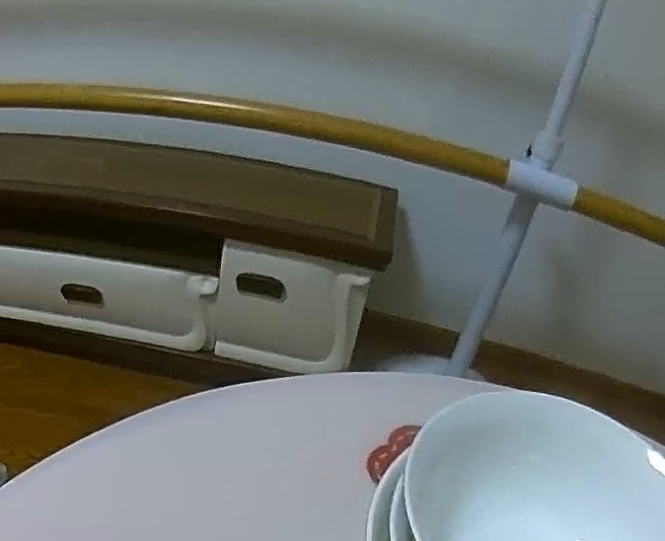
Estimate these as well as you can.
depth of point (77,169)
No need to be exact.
The camera is 1.6 m from point (77,169).
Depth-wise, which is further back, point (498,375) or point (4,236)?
point (498,375)
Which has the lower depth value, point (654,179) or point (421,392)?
Pretty sure it's point (421,392).
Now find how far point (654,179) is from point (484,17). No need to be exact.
I'd say 0.7 m.
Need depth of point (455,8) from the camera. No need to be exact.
Its depth is about 1.6 m.
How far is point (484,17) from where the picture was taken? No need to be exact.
Roughly 1.6 m.
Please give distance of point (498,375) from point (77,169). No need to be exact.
roughly 1.4 m
